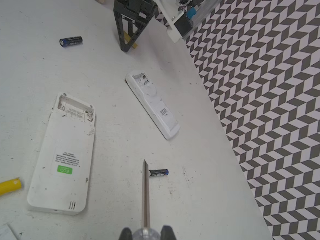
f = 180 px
**Question:** Camera distance of the spot at pixel 97,225?
a. 28.5 centimeters
b. 19.2 centimeters
**Answer:** b

**Question:** The spot at pixel 78,55 — depth?
a. 19.1 centimeters
b. 31.3 centimeters
c. 11.7 centimeters
**Answer:** b

**Question:** Of the spot at pixel 112,30 and the spot at pixel 196,75, which lies nearer to the camera?
a. the spot at pixel 112,30
b. the spot at pixel 196,75
**Answer:** a

**Question:** What's the depth to the spot at pixel 288,43?
a. 244.4 centimeters
b. 26.2 centimeters
c. 55.2 centimeters
d. 116.2 centimeters
**Answer:** c

**Question:** Pick the nearer of the spot at pixel 204,207 and the spot at pixel 26,172.
a. the spot at pixel 204,207
b. the spot at pixel 26,172
**Answer:** b

**Question:** The spot at pixel 112,30 to the spot at pixel 26,172, how far?
a. 37.6 centimeters
b. 62.9 centimeters
**Answer:** a

**Question:** how far the spot at pixel 78,55 from the spot at pixel 288,43
a. 30.8 centimeters
b. 54.5 centimeters
**Answer:** b

